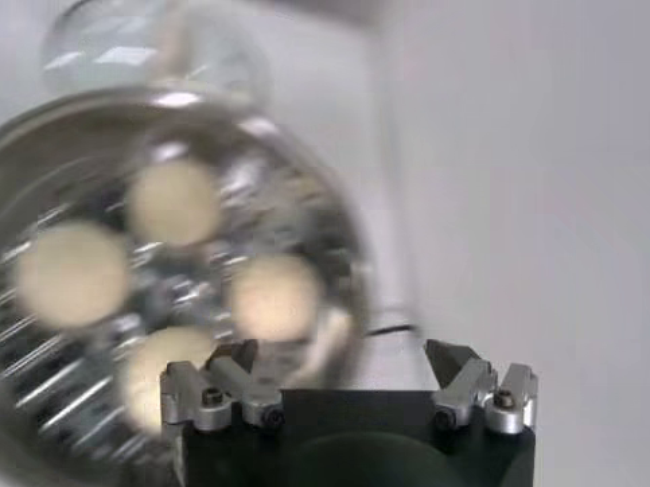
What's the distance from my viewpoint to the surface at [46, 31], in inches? 23 inches
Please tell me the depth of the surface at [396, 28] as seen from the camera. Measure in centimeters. 76 centimeters
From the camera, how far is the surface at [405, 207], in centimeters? 68 centimeters
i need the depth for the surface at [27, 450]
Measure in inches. 11 inches
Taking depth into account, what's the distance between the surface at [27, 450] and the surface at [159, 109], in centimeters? 26 centimeters
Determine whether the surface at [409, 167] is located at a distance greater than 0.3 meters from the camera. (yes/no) yes
